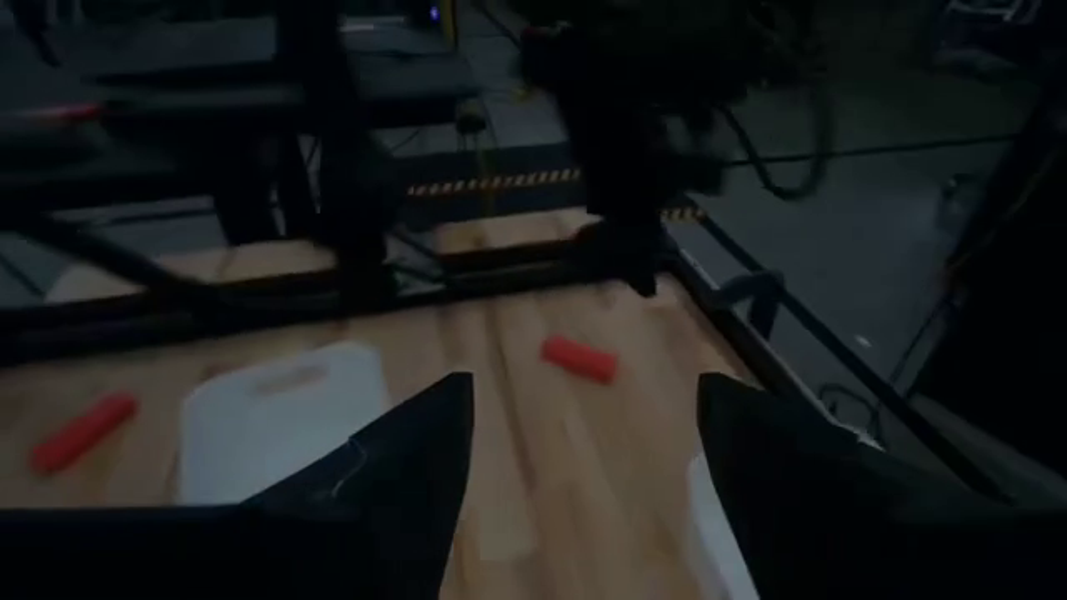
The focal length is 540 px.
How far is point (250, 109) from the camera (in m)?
0.74
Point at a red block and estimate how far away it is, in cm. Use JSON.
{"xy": [591, 364], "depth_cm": 53.1}
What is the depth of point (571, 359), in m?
0.54
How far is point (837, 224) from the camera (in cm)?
264.3
